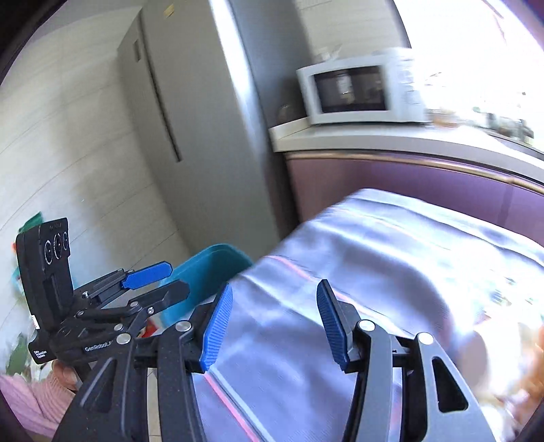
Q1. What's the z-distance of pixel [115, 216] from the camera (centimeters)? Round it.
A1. Its depth is about 103 centimeters.

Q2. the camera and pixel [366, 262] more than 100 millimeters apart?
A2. yep

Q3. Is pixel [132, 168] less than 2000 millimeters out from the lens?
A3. yep

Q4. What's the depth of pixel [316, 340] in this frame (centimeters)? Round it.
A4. Somewhere near 18 centimeters.

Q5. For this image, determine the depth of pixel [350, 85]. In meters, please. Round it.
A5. The depth is 0.56 meters.

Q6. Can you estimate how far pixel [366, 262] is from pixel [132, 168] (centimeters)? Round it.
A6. Around 138 centimeters.

